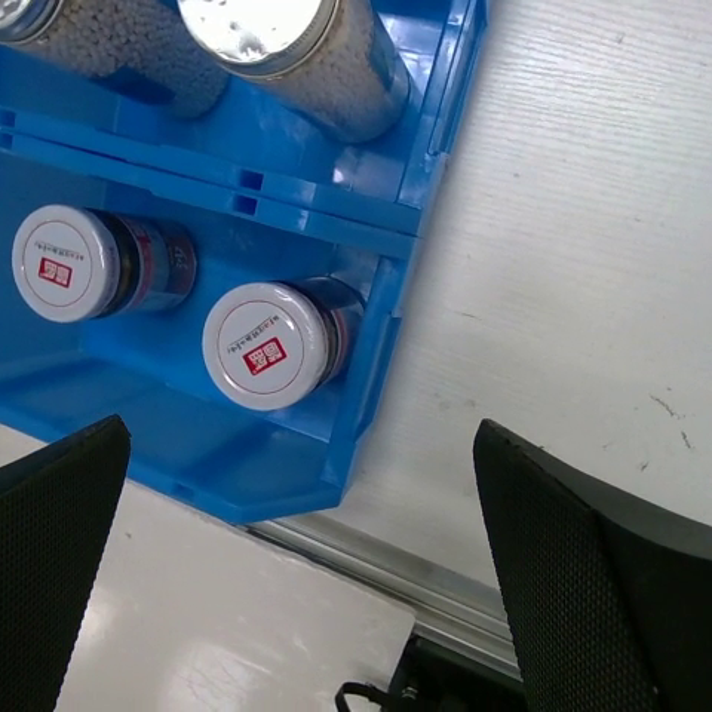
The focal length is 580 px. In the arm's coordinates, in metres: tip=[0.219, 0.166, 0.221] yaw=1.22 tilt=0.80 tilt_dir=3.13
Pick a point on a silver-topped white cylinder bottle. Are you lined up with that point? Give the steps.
Silver-topped white cylinder bottle: at (325, 55)
Where the gripper would land if lowered vertically: (427, 343)
Gap right in the image ≈ -0.021 m
Gap up in the image ≈ 0.120 m
Image right, in the arm's axes = (cos(yaw), sin(yaw)) = (cos(1.22), sin(1.22)) = (0.344, 0.939)
Image up, in the arm's axes = (-sin(yaw), cos(yaw)) = (-0.939, 0.344)
Move = gap right · image right + gap up · image up = -0.021 · (0.344, 0.939) + 0.120 · (-0.939, 0.344) = (-0.120, 0.022) m
Target = tip + move = (0.219, 0.166) + (-0.120, 0.022) = (0.099, 0.188) m
Length of the move = √((-0.120)² + 0.022²) = 0.122 m
Lined up (within 0.02 m)? 0.122 ≥ 0.02, so no
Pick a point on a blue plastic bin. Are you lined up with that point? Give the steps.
Blue plastic bin: at (45, 377)
Where the gripper would land if lowered vertically: (427, 343)
Gap right in the image ≈ -0.229 m
Gap up in the image ≈ -0.024 m
Image right, in the arm's axes = (cos(yaw), sin(yaw)) = (cos(1.22), sin(1.22)) = (0.344, 0.939)
Image up, in the arm's axes = (-sin(yaw), cos(yaw)) = (-0.939, 0.344)
Move = gap right · image right + gap up · image up = -0.229 · (0.344, 0.939) + (-0.024) · (-0.939, 0.344) = (-0.056, -0.223) m
Target = tip + move = (0.219, 0.166) + (-0.056, -0.223) = (0.163, -0.057) m
Length of the move = √((-0.056)² + (-0.223)²) = 0.230 m
Lined up (within 0.02 m)? 0.230 ≥ 0.02, so no
